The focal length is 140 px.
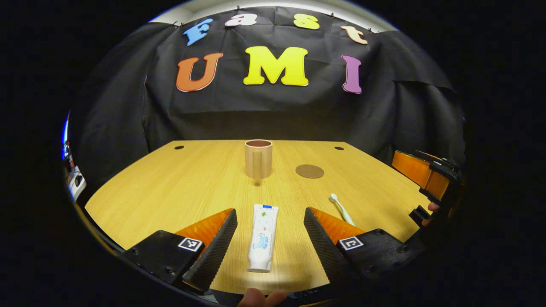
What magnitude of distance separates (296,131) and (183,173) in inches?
23.92

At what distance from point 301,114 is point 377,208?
2.056 ft

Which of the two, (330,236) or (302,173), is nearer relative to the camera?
(330,236)

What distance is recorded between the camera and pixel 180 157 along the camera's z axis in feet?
1.475

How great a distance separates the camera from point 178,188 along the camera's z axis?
27.0 cm

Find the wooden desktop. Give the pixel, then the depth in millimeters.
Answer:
[171, 188], 263 millimeters

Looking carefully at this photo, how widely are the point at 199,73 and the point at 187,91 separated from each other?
0.487 feet

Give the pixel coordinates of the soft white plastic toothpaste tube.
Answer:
[261, 237]

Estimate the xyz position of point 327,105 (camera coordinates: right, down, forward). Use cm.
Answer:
(31.1, -32.5, 66.8)

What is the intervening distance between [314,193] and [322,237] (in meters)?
0.217

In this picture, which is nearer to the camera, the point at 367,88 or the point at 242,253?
the point at 242,253

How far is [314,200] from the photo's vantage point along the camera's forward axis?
0.873ft

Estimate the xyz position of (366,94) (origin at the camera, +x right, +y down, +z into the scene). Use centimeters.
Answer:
(57.7, -42.7, 60.3)

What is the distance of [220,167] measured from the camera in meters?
0.397

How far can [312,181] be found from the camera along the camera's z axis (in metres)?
0.339

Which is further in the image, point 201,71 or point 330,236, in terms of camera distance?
point 201,71

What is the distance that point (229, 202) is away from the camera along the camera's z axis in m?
0.251

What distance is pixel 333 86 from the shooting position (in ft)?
2.038

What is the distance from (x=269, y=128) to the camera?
2.421 ft
